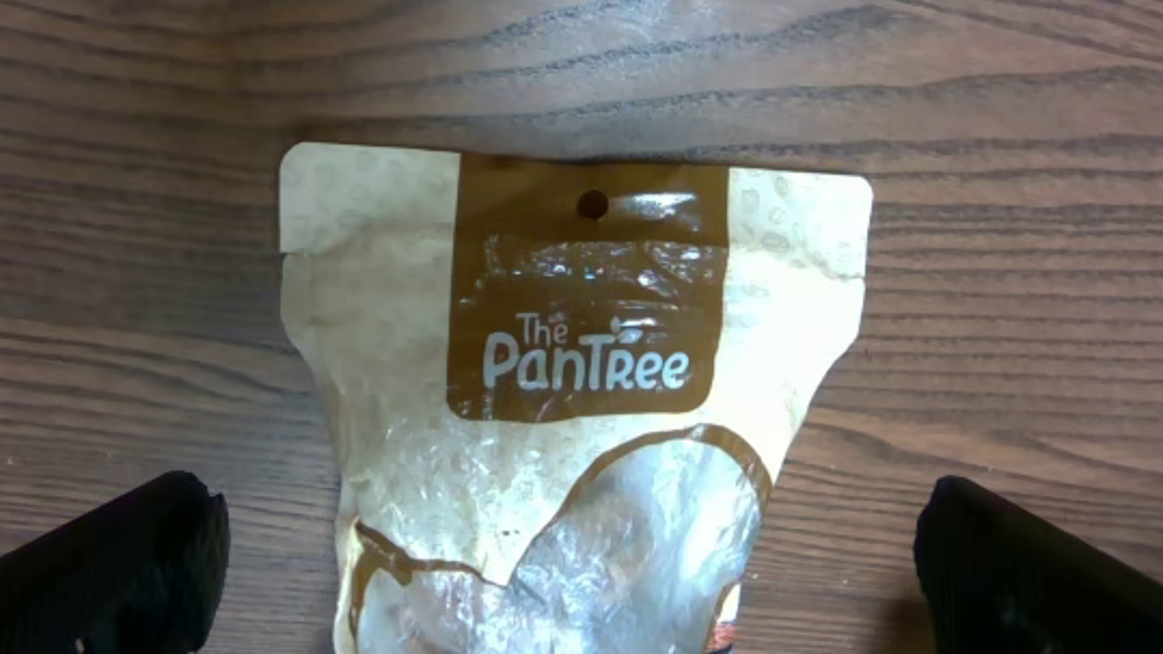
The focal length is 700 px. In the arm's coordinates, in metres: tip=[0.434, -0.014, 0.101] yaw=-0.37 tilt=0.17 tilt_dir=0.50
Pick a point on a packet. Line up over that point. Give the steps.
Packet: pixel (572, 327)
Going straight down, the gripper lands at: (509, 299)
Gap right in the picture: about 0.016 m
Gap up in the picture: about -0.007 m
Picture right, in the arm's axes = (cos(yaw), sin(yaw)) = (cos(-0.37), sin(-0.37)) = (0.932, -0.362)
Picture up, in the arm's axes = (-sin(yaw), cos(yaw)) = (0.362, 0.932)
Move = gap right * picture right + gap up * picture up = 0.016 * (0.932, -0.362) + (-0.007) * (0.362, 0.932) = (0.012, -0.012) m
Target = tip + move = (0.434, -0.014) + (0.012, -0.012) = (0.446, -0.026) m
Distance to move = sqrt(0.012^2 + (-0.012)^2) = 0.017 m
Lined up before moving (within 0.02 m)? 0.017 < 0.02, so yes
